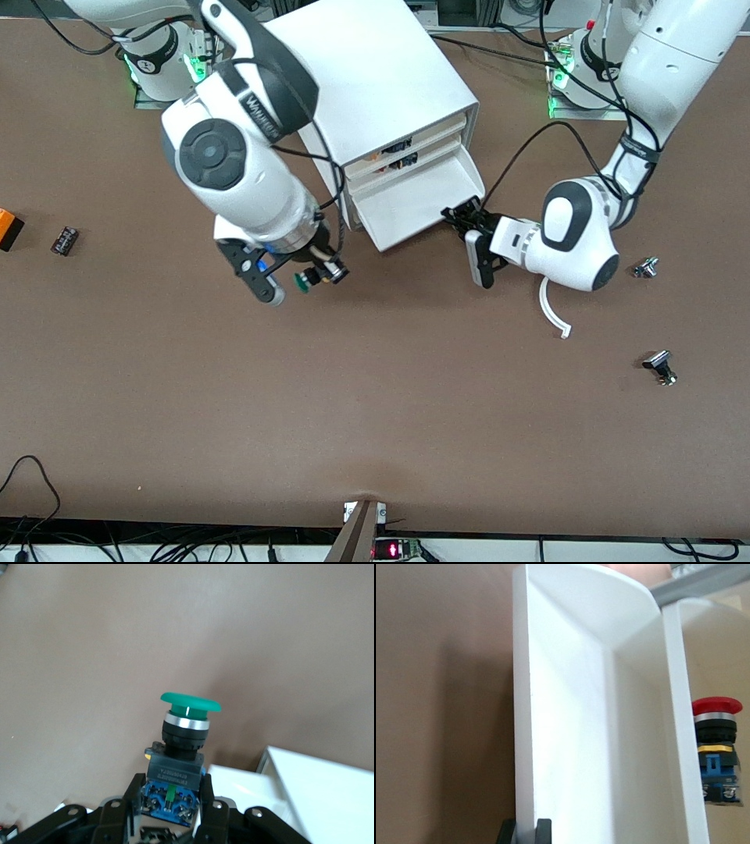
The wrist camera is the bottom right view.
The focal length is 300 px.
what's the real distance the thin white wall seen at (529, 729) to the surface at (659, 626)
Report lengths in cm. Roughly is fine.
It's about 16 cm.
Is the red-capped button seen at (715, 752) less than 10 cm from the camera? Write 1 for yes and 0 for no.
0
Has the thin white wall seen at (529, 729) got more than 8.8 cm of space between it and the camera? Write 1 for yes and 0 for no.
1
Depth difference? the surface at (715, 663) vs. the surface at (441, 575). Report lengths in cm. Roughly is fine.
It's 11 cm farther away.
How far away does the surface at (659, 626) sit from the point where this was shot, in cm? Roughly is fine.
Somewhere near 26 cm.
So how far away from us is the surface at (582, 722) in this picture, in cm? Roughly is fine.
25 cm.
